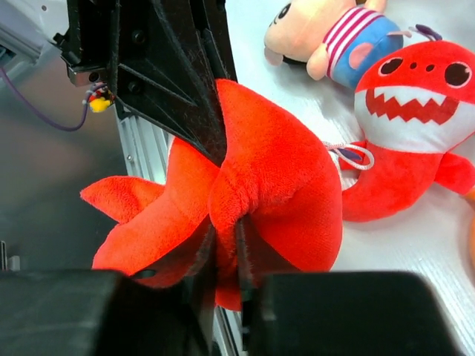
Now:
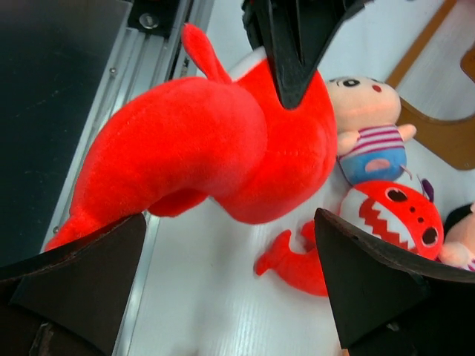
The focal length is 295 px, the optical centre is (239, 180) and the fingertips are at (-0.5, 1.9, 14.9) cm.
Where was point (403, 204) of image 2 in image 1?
[401, 68]
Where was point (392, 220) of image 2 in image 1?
[399, 92]
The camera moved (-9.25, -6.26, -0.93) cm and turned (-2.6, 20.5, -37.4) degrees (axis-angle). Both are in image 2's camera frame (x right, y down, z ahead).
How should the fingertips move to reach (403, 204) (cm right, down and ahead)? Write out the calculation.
Match in image 1: (401, 68)
Lens distortion: small
Without the rotation = (401, 68) rotated by (2.6, -20.5, 37.4) degrees = (321, 146)
Disparity in x = 321 - 403 = -82 px
Pixels from centre = 321 - 239 = 82 px
Depth = (focal length * move right - pixels from centre * move ahead) / disparity = (295 * (-9.25) - 82 * (-0.93)) / (-82) = (-2728.75 - (-76.26)) / (-82) = -2652.49 / (-82) = 32.3 cm
Right of the camera: about 18.2 cm
Down from the camera: about 2.7 cm
Offset = (right, down, depth) - fingertips = (18.2, 2.7, 32.3) - (-0.5, 1.9, 14.9) = (18.7, 0.8, 17.4) cm
If I closed now, would that point be between the fingertips? no
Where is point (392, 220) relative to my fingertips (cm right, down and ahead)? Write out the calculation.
Match in image 1: (399, 92)
Lens distortion: small
Without the rotation = (399, 92) rotated by (2.6, -20.5, 37.4) degrees = (308, 161)
Disparity in x = 308 - 392 = -84 px
Pixels from centre = 308 - 239 = 69 px
Depth = (focal length * move right - pixels from centre * move ahead) / disparity = (295 * (-9.25) - 69 * (-0.93)) / (-84) = (-2728.75 - (-64.17)) / (-84) = -2664.58 / (-84) = 31.7 cm
Right of the camera: about 16.7 cm
Down from the camera: about 4.4 cm
Offset = (right, down, depth) - fingertips = (16.7, 4.4, 31.7) - (-0.5, 1.9, 14.9) = (17.2, 2.5, 16.8) cm
If I closed now, would that point be between the fingertips? no
